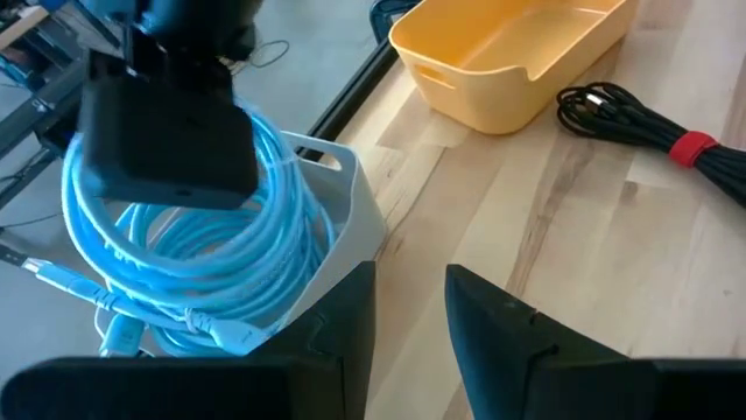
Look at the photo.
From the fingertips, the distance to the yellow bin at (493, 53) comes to 358 mm.
